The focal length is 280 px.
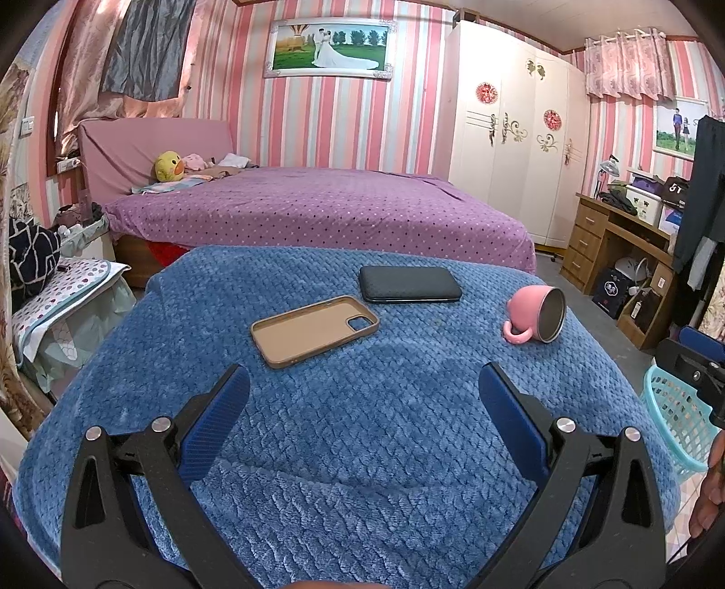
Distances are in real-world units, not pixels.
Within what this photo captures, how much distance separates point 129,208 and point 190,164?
907 millimetres

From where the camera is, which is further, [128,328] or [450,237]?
[450,237]

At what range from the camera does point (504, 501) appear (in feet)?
0.488

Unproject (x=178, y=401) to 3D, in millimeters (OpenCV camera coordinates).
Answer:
(-171, 105, 204)

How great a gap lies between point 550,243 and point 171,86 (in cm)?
360.1

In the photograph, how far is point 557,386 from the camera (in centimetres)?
25.9

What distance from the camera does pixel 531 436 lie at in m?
0.064

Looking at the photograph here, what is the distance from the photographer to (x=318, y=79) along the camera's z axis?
2.234m

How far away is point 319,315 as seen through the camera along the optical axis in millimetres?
349

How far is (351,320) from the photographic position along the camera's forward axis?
35.2 centimetres

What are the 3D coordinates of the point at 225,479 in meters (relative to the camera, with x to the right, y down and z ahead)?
(-0.097, 0.136, 0.147)

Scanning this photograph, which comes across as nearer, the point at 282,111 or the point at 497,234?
the point at 497,234

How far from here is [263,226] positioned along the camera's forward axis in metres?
0.990

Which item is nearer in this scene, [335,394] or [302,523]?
[302,523]

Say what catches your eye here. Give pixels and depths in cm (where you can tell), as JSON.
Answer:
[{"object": "white wardrobe", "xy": [512, 132], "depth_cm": 193.9}, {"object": "wooden desk", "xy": [621, 254]}, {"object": "black phone", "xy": [409, 284], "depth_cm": 41.4}, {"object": "tan phone case", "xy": [315, 330], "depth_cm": 32.3}, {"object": "blue quilted blanket", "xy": [363, 431], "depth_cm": 21.3}, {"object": "pink mug", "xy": [537, 315], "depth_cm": 30.5}]

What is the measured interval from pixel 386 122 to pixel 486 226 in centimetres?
206.7

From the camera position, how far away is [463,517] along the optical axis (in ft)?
0.465

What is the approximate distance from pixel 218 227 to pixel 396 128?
7.375 ft
